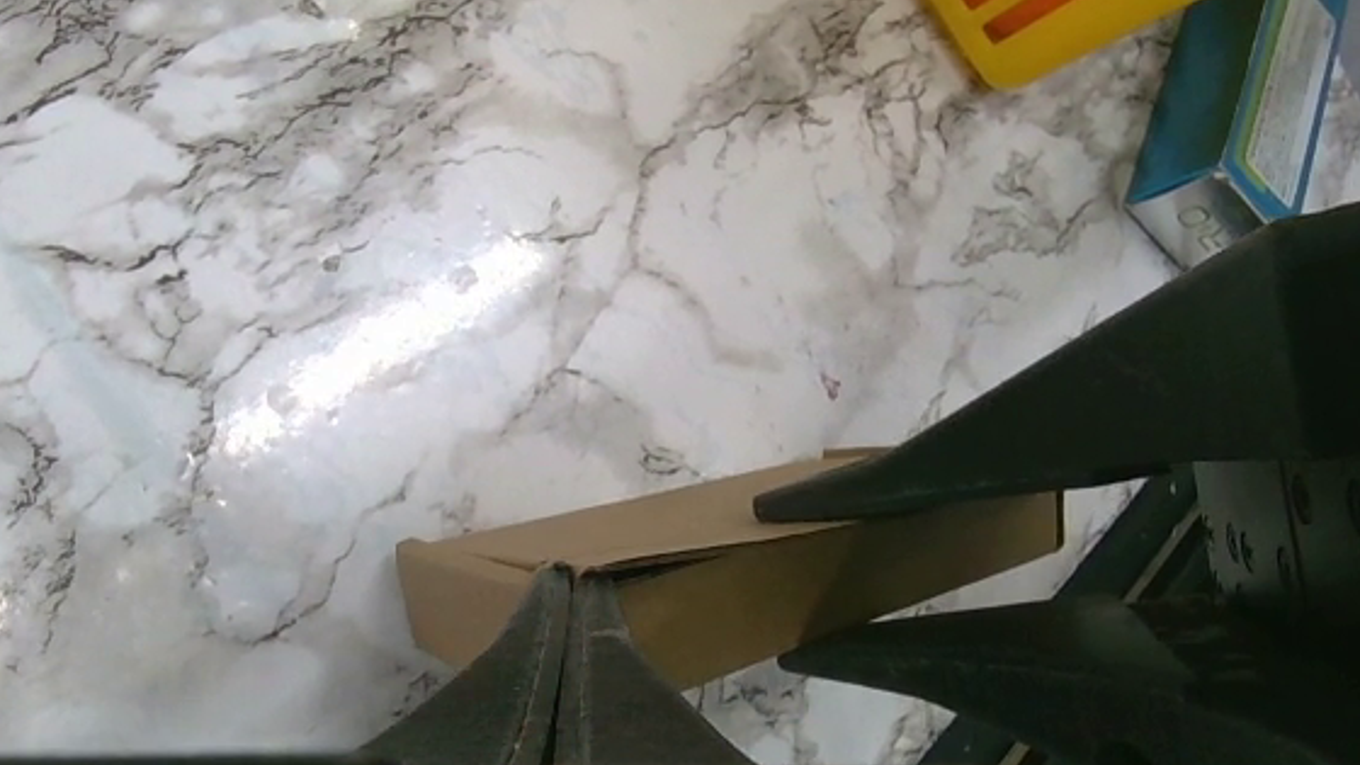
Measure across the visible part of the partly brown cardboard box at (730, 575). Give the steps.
Real size ≈ 14.9 cm
Endpoints: (415, 640), (1060, 509)
Size in pixels = √((1060 − 415)² + (640 − 509)²) = 658 px
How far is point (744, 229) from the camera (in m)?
0.30
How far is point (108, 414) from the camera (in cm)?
20.8
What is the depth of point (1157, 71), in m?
0.42
